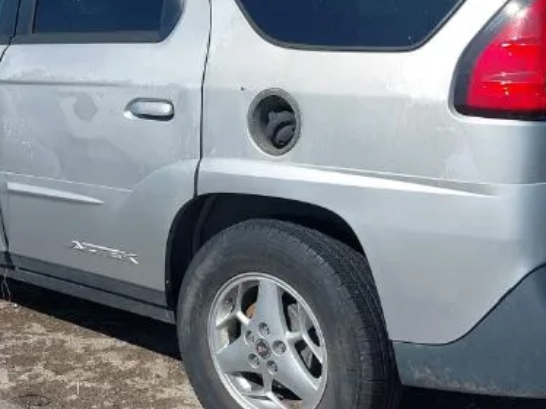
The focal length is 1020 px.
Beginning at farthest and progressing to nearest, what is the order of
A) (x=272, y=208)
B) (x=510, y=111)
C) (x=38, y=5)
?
(x=38, y=5) → (x=272, y=208) → (x=510, y=111)

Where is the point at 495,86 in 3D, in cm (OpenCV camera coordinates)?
(58, -31, 270)

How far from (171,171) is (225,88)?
36 centimetres

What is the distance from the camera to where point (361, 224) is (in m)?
2.92

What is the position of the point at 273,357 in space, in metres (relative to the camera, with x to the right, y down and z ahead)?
(0.00, 0.48, 3.22)

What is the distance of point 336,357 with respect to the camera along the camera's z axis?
301cm

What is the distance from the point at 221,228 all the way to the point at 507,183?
1.11 meters

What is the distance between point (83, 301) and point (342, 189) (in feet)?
7.26

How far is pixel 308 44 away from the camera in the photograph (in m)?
3.03

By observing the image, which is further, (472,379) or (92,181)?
(92,181)

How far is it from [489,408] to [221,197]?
127 cm

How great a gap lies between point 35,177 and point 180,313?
0.84 m

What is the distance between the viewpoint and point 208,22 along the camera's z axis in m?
3.28

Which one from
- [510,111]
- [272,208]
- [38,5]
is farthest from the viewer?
[38,5]

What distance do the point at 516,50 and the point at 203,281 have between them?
124cm

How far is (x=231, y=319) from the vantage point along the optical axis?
3.35 meters

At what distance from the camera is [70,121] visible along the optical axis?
365 cm

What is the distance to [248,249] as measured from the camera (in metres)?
3.16

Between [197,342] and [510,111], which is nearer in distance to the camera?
[510,111]

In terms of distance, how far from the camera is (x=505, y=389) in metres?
2.84

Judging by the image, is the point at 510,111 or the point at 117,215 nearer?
the point at 510,111

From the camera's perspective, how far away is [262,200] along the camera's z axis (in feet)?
10.5

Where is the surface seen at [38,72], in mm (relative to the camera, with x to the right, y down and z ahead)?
(-874, -492, 3758)
